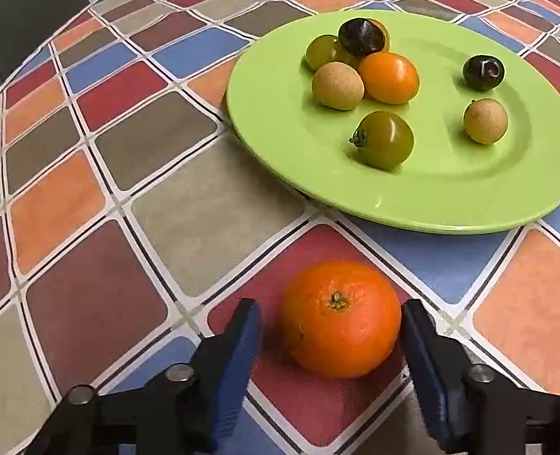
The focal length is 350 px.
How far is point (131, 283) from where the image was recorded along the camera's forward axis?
5.83 inches

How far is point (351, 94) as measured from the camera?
18.1cm

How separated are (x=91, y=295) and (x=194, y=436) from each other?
0.106 meters

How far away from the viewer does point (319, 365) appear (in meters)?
0.103

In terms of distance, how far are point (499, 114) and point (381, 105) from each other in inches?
2.74

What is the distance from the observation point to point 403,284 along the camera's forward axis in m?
0.136

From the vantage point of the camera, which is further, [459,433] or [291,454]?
[291,454]

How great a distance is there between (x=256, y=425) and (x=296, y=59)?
210 millimetres

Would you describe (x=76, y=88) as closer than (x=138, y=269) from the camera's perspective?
No

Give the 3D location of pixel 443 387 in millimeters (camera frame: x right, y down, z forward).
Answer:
(38, 39, 71)

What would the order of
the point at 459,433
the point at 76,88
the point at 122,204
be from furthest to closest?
the point at 76,88, the point at 122,204, the point at 459,433

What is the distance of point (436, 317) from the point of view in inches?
4.99

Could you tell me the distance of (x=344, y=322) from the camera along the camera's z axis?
10.0cm

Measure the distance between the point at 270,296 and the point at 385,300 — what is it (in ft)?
0.167

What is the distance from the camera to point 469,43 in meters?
0.220

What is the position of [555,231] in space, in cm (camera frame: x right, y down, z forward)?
(14.1, 0.3, 14.0)

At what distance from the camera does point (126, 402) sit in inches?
2.95
